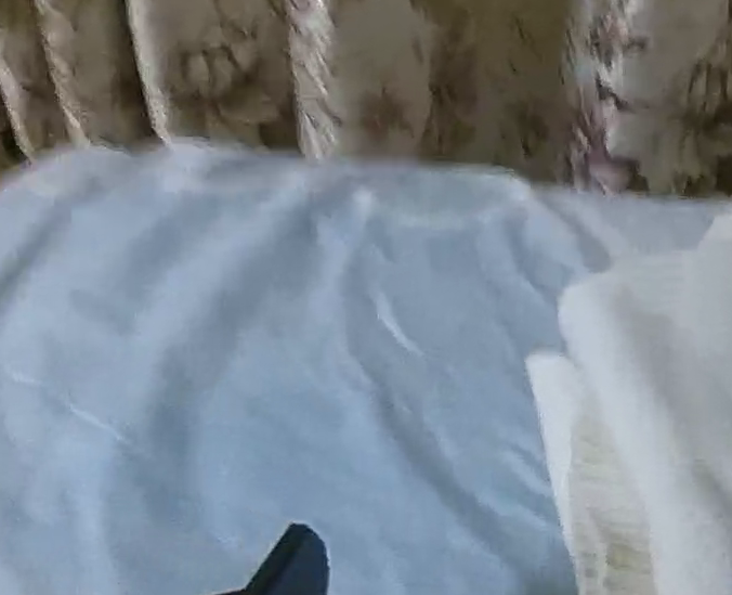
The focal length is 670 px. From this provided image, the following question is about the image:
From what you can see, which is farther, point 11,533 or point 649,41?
point 649,41

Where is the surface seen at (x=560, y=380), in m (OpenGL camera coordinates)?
(0.051, -0.022, -0.170)

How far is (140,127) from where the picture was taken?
567 millimetres

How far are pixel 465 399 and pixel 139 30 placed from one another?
1.463 feet

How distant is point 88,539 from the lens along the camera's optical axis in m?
0.180

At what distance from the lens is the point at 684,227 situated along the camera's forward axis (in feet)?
0.834

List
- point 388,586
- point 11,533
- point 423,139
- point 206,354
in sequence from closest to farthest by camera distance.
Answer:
point 388,586, point 11,533, point 206,354, point 423,139

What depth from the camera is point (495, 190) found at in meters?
0.285

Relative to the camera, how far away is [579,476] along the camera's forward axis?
144 mm

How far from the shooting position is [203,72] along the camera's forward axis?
53.5cm

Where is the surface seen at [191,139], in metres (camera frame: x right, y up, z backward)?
(-0.159, 0.137, -0.566)

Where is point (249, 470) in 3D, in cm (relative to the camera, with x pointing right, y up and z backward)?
(-3.6, -5.0, -19.3)

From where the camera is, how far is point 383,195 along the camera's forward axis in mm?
286

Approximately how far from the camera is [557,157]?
1.779 feet

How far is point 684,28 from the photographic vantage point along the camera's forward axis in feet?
1.308

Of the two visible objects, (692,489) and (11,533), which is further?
(11,533)

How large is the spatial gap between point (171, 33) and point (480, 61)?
25.3 cm

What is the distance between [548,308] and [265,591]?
16.4cm

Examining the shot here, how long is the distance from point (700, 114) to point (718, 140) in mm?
42

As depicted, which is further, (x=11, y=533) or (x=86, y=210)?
(x=86, y=210)

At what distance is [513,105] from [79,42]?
1.249ft

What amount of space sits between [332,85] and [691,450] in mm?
375

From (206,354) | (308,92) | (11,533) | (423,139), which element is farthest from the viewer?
(423,139)
